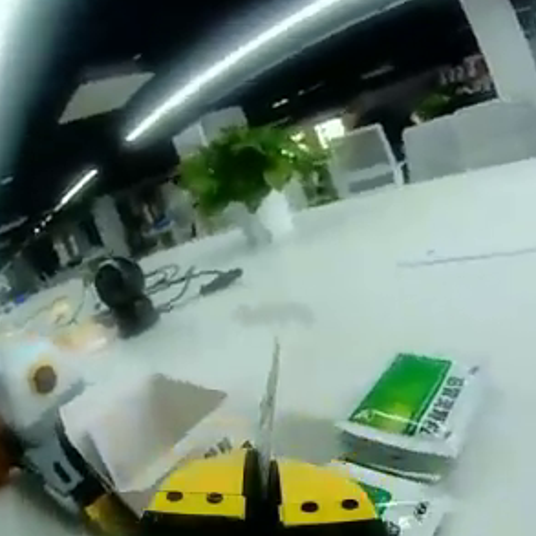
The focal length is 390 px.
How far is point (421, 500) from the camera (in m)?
0.14
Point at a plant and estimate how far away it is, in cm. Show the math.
Pixel: (251, 161)
Edges: (192, 197), (294, 139)
Span in the image = √((294 − 192)² + (197 − 139)²) = 117 px
Physical span ≈ 28.1 cm
Depth = focal length × physical span ÷ span in the image = 390 × 28.1 ÷ 117 = 93.7 cm
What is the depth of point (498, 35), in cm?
315.5
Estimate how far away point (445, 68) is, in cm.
366.9
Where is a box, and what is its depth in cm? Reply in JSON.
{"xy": [407, 430], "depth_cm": 17.8}
